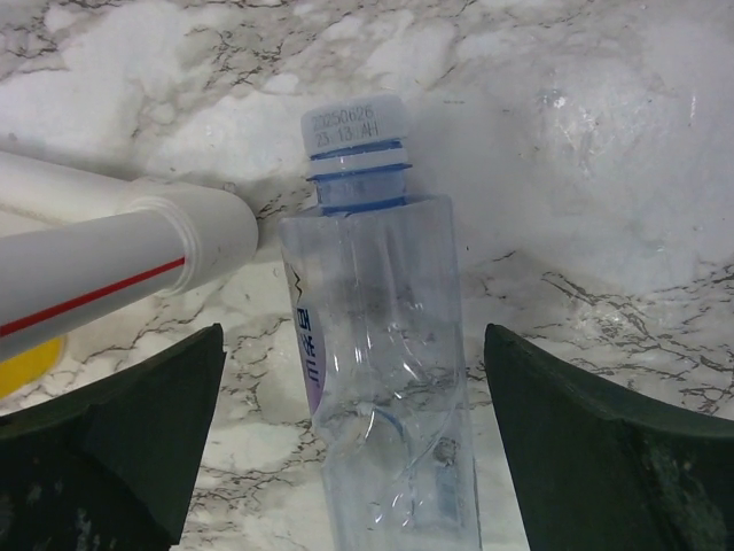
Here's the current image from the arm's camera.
Q1. A card covers exactly one half of the image, left or right. Which half must it be if the yellow bottle at (21,370) is showing?
A1. Right.

Q2. To get rid of the yellow bottle at (21,370) with a single half-width crop, which side should I cut away, left or right?
A2. Left.

Q3. Moving the white cap at (373,119) and the yellow bottle at (21,370) only sideways so that one eclipses the other as seen from the camera, which gets eclipsed, the white cap at (373,119) or the yellow bottle at (21,370)?
A3. The yellow bottle.

Q4. If this were one lens of a stereo pair, which would show the larger disparity between left and right images: the white cap at (373,119) or the yellow bottle at (21,370)?
A4. The white cap.

